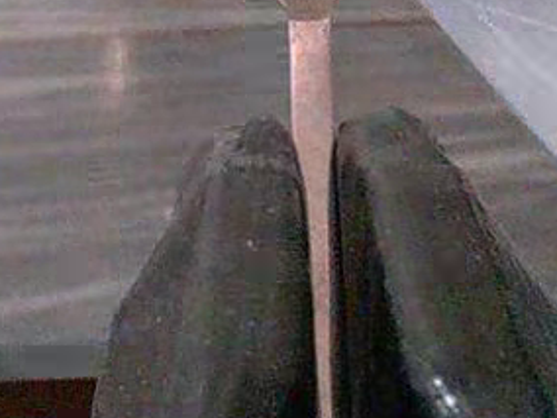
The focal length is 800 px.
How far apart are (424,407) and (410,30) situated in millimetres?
413

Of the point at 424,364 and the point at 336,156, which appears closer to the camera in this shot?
the point at 424,364

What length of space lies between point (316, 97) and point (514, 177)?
0.225m

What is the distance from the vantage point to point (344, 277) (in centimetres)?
7.8

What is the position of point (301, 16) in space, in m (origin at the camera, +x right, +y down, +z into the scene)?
(0.004, -0.031, 0.126)

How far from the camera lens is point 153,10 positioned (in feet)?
1.427

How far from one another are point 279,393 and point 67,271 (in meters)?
0.206

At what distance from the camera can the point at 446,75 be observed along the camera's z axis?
40.6cm

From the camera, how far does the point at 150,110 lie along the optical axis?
0.343 metres

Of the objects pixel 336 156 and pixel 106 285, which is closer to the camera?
pixel 336 156

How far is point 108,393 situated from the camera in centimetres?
6.4

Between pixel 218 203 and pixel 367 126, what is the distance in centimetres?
2.8

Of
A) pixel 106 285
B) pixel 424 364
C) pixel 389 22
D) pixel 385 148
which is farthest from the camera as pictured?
pixel 389 22

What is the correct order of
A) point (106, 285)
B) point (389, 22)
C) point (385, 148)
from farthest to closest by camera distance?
point (389, 22)
point (106, 285)
point (385, 148)

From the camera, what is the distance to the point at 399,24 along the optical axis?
1.501ft

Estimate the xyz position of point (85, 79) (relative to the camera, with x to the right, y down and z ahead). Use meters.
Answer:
(-0.090, -0.061, 0.360)

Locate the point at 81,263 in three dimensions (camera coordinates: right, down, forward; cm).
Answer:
(-6.4, 1.7, 25.8)

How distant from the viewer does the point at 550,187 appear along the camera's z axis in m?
0.326

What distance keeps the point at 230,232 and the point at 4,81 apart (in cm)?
31.0

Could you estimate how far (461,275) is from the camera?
6.7cm

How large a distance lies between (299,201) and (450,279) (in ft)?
0.058

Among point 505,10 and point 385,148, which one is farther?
point 505,10

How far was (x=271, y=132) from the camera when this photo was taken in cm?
8.9
